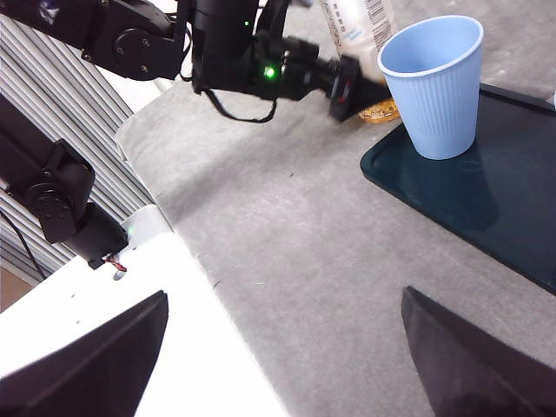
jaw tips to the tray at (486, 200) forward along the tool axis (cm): 20.1
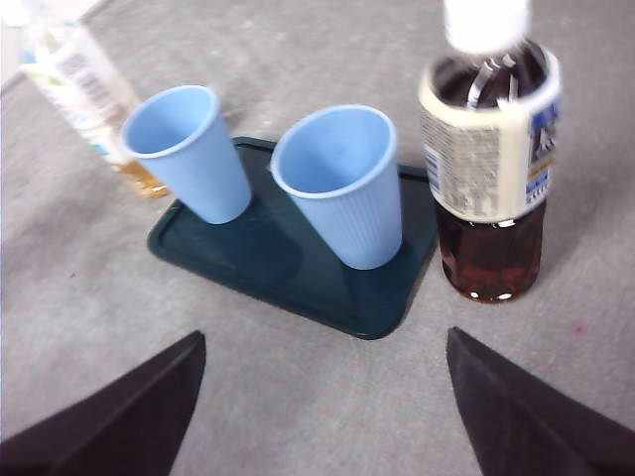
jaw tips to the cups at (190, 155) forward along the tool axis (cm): 23.9
